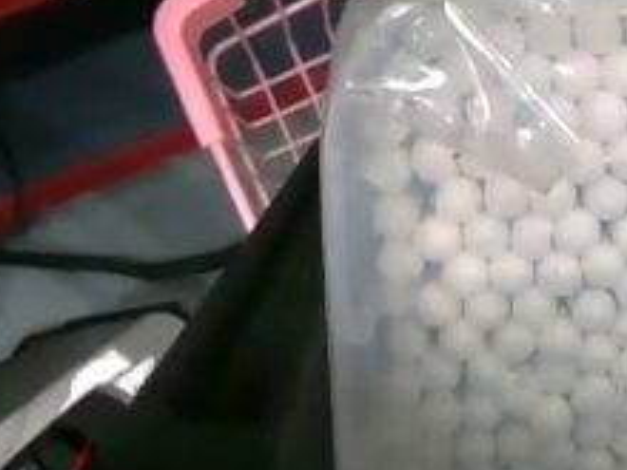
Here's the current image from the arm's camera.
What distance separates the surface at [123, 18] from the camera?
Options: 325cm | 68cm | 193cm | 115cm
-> 115cm
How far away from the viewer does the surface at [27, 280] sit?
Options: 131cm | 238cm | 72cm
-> 131cm
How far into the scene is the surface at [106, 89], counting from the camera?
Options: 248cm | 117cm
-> 117cm
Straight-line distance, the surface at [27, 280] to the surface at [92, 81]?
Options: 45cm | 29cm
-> 29cm
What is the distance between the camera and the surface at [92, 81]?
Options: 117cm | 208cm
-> 117cm
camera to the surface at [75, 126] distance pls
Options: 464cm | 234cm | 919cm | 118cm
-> 118cm
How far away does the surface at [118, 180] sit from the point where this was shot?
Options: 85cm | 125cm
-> 125cm
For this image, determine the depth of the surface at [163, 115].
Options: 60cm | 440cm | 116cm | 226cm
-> 116cm
